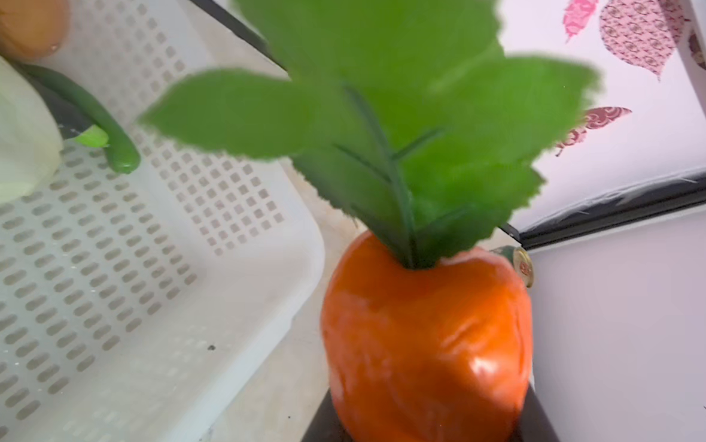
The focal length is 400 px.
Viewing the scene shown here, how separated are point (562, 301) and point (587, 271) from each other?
0.076 metres

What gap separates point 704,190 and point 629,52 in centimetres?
34.4

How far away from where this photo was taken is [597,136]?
1.936 feet

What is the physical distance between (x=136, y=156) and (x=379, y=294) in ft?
1.076

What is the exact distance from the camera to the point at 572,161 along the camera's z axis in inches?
25.91

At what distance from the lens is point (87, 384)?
317 millimetres

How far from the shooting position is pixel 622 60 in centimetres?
45.7

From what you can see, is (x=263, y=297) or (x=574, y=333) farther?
(x=574, y=333)

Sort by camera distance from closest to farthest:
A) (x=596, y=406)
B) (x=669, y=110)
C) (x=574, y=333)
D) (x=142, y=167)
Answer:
(x=142, y=167) < (x=669, y=110) < (x=596, y=406) < (x=574, y=333)

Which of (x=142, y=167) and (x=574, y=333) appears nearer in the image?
(x=142, y=167)

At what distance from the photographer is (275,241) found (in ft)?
1.113

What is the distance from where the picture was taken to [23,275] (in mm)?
305

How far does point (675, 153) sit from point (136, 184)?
2.493 ft

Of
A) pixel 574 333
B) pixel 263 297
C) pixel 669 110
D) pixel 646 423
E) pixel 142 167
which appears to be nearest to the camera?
pixel 263 297

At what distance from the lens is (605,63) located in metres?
0.466

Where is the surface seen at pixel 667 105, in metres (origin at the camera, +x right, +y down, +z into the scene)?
(0.464, -0.156, 0.505)

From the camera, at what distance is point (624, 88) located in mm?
496

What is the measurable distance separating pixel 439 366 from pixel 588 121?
638mm

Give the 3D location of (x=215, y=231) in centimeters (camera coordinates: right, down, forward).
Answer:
(-11.0, 0.5, 36.2)

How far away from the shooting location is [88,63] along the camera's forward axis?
12.95 inches

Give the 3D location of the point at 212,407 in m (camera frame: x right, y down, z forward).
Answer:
(-0.075, 0.095, 0.259)

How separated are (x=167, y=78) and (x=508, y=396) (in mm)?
322

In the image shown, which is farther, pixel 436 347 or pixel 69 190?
pixel 69 190
